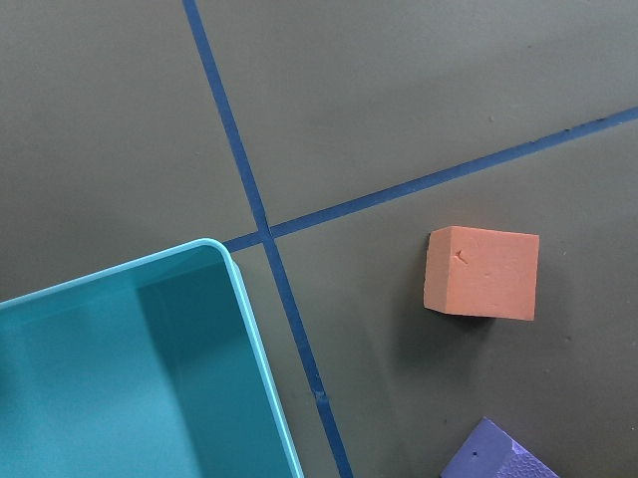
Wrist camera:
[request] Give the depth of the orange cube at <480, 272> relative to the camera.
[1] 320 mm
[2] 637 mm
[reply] 1
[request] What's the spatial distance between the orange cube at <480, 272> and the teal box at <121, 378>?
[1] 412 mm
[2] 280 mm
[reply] 2
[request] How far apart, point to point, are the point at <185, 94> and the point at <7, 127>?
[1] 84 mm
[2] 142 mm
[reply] 2
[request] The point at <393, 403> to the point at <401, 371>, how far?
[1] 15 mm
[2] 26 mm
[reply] 2
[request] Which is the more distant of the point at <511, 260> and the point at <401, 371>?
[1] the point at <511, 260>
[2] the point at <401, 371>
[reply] 2
